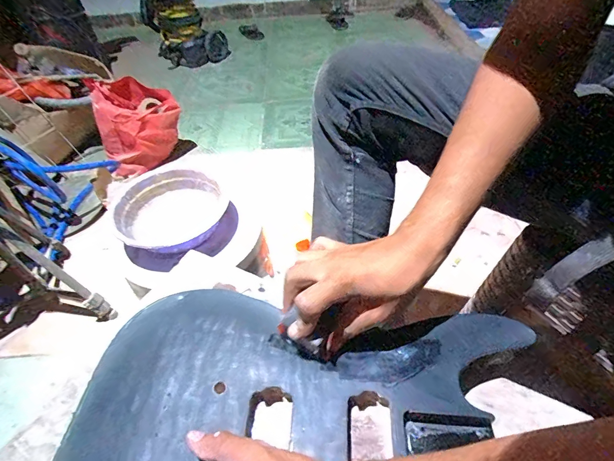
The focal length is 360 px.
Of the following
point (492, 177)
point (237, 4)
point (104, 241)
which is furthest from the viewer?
point (237, 4)

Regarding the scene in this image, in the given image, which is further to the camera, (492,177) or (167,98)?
(167,98)

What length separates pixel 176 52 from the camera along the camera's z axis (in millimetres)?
1887

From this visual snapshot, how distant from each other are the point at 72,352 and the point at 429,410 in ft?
2.919

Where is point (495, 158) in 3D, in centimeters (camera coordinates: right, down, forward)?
(16.5, -6.3, 31.9)

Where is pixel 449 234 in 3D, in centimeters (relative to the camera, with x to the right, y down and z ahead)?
(12.7, 0.4, 32.4)

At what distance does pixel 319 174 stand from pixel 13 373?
0.850 m

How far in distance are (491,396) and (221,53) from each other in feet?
6.807

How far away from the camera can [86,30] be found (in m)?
2.168

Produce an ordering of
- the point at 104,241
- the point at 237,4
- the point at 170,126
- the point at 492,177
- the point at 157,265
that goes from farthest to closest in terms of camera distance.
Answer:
the point at 237,4 → the point at 170,126 → the point at 104,241 → the point at 157,265 → the point at 492,177

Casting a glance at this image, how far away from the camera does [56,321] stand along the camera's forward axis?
3.076 ft

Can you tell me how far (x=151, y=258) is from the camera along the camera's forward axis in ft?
1.994

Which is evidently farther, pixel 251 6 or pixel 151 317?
pixel 251 6

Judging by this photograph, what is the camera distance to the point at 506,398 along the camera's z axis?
0.371 metres

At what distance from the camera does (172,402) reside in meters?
0.329

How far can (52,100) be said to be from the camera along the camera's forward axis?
1.262m

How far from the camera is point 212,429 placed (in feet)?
1.026

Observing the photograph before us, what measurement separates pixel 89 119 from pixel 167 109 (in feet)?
0.884

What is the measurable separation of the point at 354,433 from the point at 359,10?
2.436 m

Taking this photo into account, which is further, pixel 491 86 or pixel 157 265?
pixel 157 265

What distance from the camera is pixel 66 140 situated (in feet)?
4.185

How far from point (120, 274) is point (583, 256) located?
117.3 centimetres

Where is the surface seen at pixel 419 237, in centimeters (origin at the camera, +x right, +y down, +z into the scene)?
(10.1, 0.6, 32.8)
